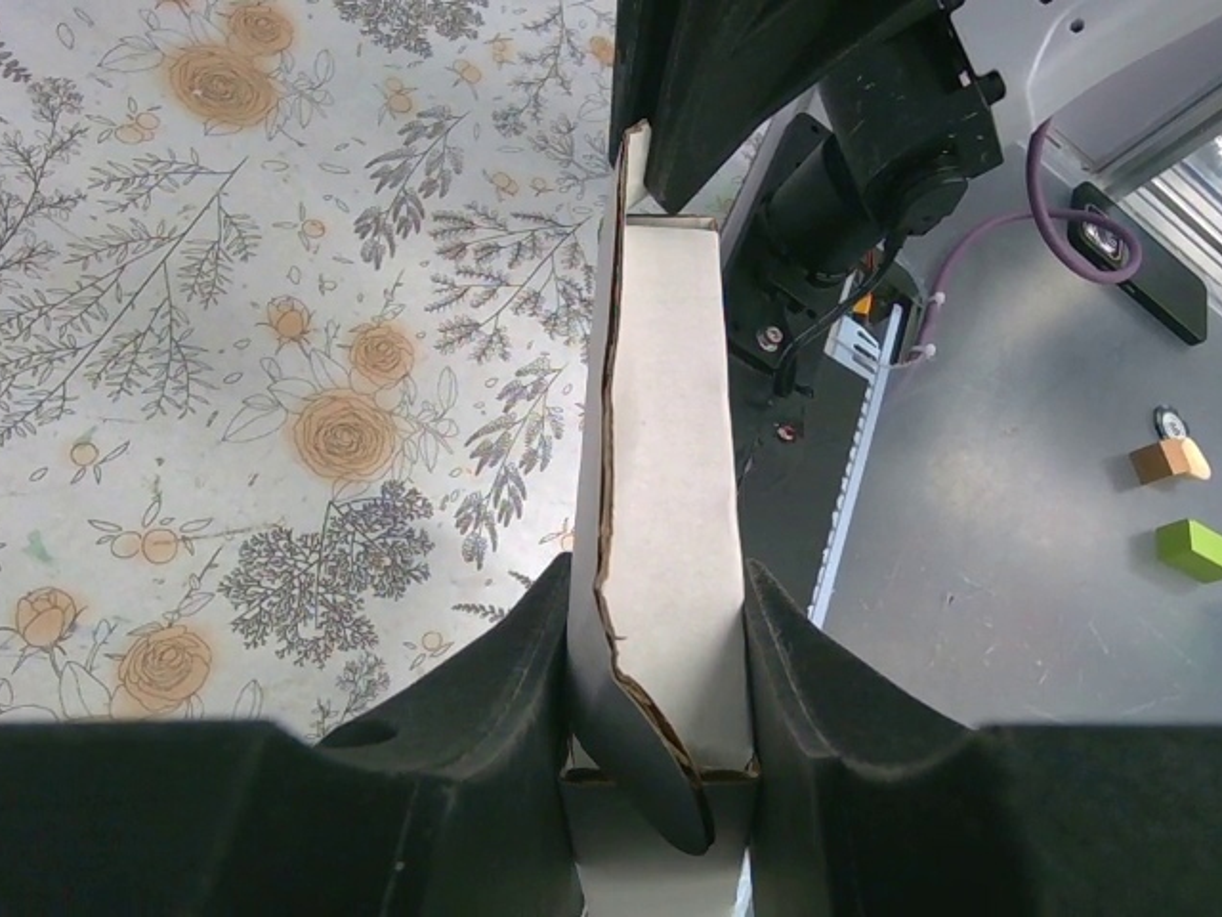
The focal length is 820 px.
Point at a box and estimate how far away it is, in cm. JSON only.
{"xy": [659, 715], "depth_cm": 10.4}
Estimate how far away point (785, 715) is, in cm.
7.9
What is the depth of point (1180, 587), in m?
0.569
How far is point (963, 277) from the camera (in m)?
0.570
